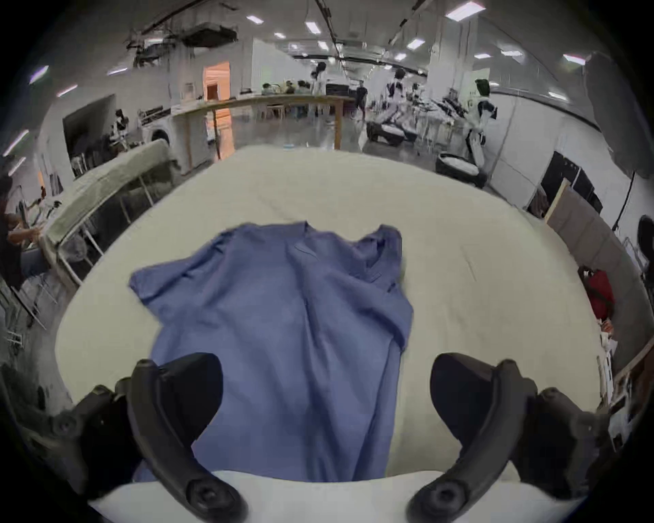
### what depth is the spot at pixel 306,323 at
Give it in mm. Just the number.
213

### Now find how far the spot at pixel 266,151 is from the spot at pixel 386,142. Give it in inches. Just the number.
118.4

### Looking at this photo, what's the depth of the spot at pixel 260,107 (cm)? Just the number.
437.7

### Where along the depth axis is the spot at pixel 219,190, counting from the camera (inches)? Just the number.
19.1

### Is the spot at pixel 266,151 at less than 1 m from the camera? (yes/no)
yes

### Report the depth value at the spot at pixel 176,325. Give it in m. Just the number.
0.202

